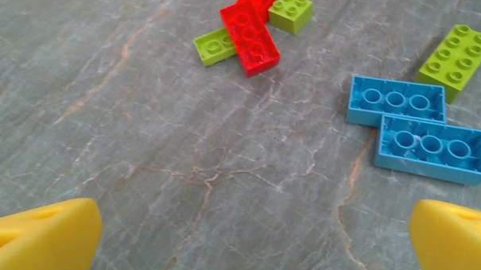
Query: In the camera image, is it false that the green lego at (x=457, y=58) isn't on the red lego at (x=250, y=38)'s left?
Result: No
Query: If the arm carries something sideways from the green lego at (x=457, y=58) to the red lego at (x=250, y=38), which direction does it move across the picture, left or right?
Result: Left
